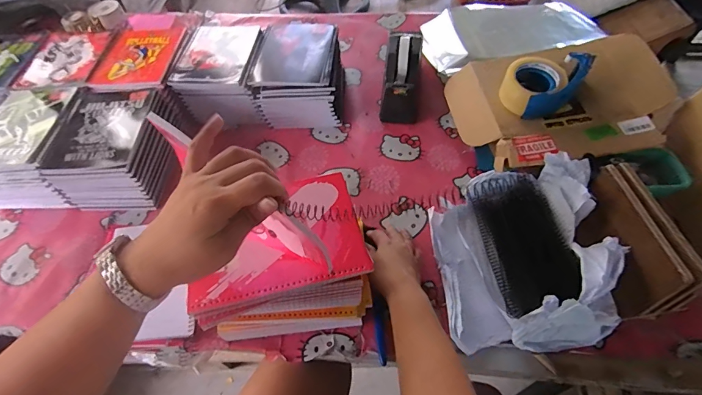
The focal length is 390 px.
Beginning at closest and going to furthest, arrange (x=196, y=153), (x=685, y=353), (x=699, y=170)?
1. (x=196, y=153)
2. (x=685, y=353)
3. (x=699, y=170)

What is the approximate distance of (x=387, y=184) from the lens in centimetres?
72.8

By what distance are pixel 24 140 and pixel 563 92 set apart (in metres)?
0.940

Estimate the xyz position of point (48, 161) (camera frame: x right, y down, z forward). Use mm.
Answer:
(-501, -59, 639)

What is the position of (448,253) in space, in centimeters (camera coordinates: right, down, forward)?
(15.7, 8.9, 61.6)

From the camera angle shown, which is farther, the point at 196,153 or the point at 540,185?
the point at 540,185

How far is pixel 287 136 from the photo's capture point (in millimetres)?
818

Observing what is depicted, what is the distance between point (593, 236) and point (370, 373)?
0.855 meters

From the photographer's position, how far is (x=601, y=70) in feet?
2.306

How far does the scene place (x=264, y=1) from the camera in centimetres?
176.4

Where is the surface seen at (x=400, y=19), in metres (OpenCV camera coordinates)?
(0.131, -0.476, 1.031)

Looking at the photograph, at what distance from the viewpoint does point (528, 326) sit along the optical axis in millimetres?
522

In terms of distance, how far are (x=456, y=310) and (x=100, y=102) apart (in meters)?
0.735

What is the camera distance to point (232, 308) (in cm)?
41.3

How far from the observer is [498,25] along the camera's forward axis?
36.66 inches

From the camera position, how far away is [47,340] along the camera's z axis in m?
0.298

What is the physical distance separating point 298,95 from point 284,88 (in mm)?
30

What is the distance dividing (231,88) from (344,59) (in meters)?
0.323

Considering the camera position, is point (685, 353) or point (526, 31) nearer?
point (685, 353)

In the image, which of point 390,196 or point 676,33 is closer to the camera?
point 390,196

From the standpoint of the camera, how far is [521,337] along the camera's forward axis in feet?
1.737

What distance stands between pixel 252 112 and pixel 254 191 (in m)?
0.561

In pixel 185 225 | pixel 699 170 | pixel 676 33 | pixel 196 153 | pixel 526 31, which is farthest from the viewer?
pixel 676 33
